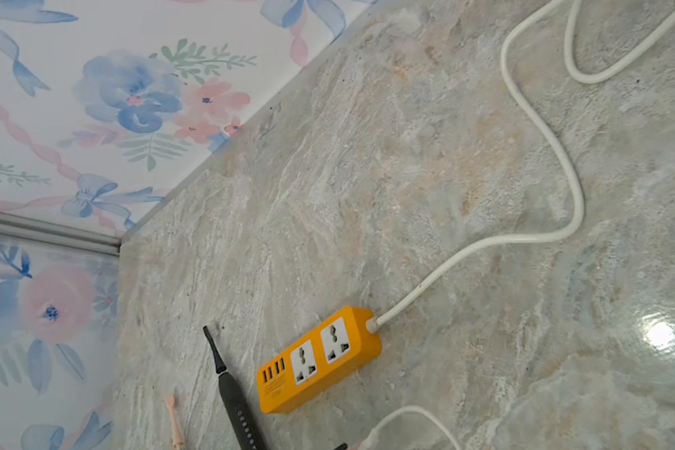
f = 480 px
What gripper opening do I need for the orange power strip at column 329, row 354 (millimeters)?
Answer: About 56 millimeters
How far from the camera would you say the black toothbrush at column 234, row 401 is (millimeters)?
Answer: About 578 millimeters
